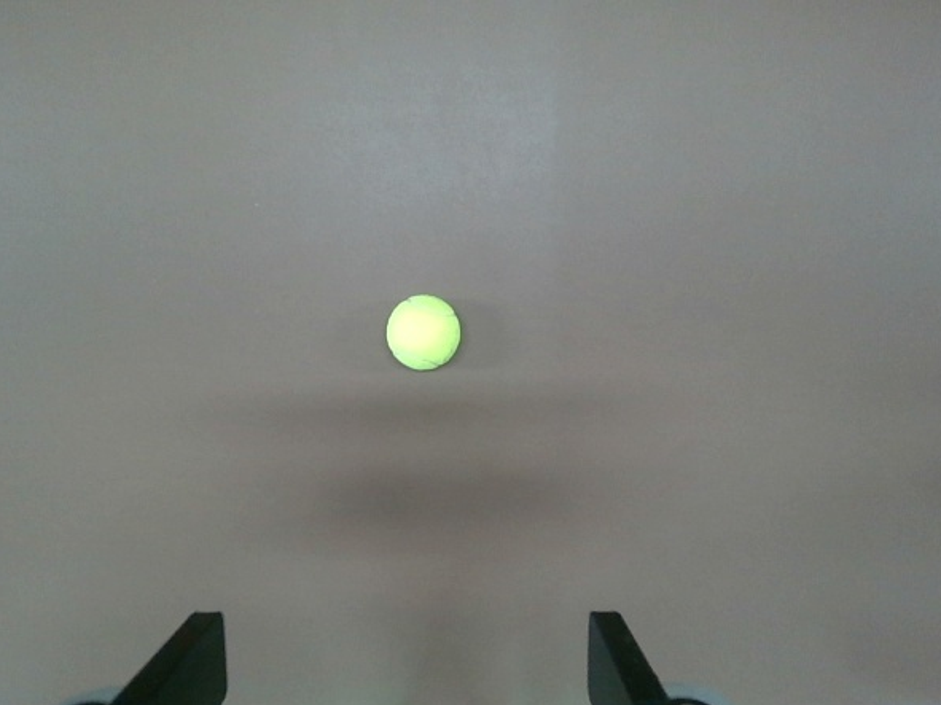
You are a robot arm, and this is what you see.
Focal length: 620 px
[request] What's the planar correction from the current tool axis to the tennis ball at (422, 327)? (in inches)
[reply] left 0.5 in, then up 3.3 in
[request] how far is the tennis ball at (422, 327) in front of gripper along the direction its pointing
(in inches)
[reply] 14.8 in
